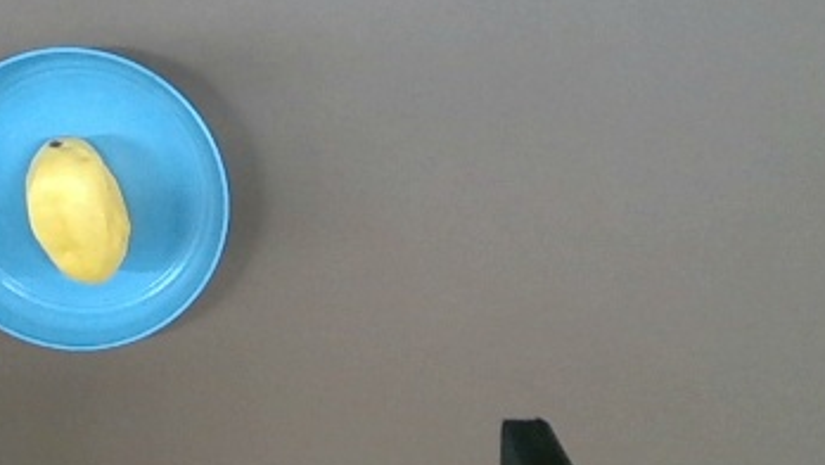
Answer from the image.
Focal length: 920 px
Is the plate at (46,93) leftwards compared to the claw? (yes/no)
yes
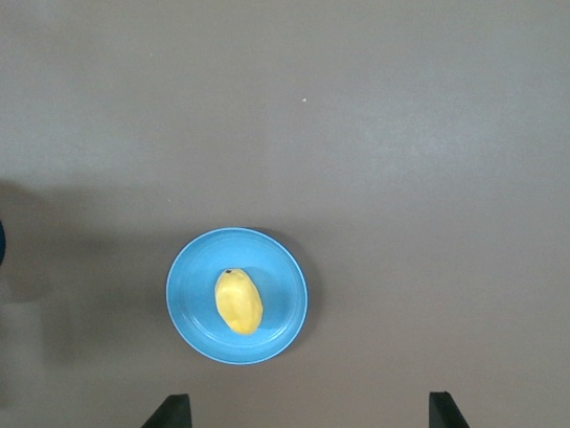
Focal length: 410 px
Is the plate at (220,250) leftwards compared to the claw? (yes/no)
yes
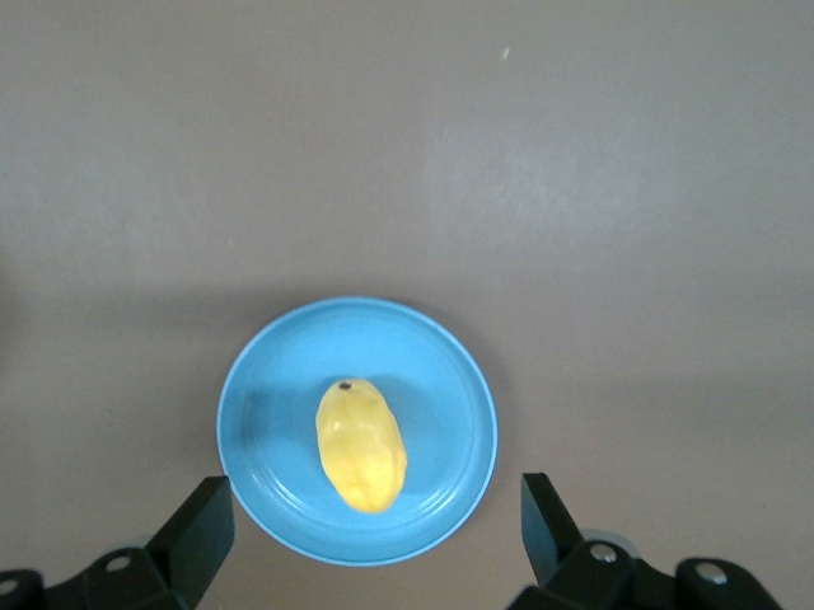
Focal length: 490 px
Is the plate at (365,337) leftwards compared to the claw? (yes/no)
yes
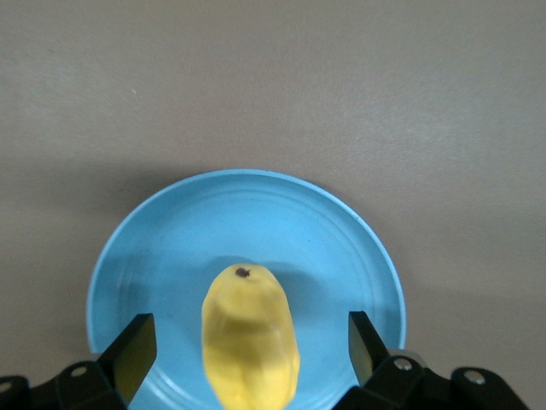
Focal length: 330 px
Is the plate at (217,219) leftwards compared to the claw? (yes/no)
yes
